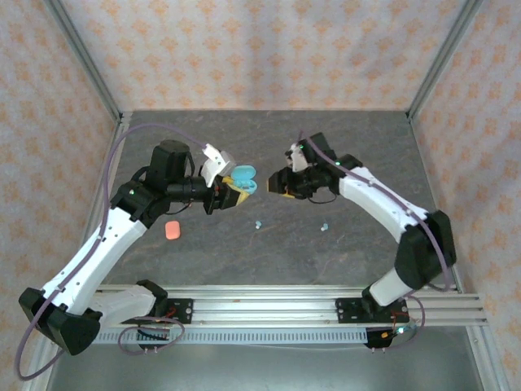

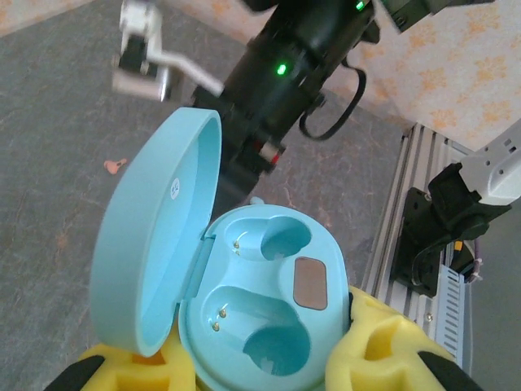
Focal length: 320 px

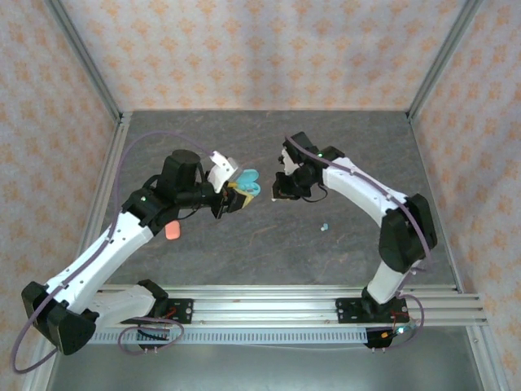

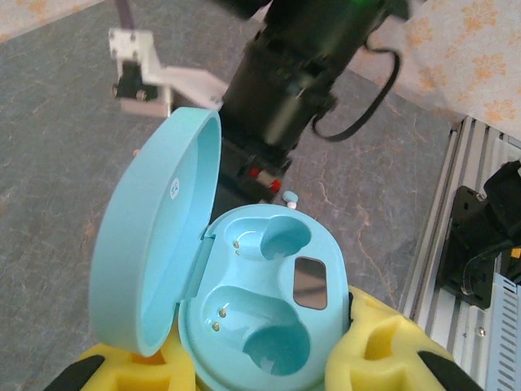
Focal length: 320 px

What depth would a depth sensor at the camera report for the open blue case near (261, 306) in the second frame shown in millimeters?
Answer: 77 mm
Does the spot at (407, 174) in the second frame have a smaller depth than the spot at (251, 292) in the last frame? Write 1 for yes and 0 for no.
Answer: 0
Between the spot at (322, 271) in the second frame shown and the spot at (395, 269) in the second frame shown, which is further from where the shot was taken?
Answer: the spot at (395, 269) in the second frame shown
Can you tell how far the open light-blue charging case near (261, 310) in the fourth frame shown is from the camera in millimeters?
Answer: 77 mm
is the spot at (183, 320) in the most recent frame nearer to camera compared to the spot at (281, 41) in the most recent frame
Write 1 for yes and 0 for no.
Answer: 1
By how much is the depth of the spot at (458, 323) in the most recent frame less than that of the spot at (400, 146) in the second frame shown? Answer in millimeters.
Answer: 257 mm
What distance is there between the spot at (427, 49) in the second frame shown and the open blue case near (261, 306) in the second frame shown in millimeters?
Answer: 708 mm
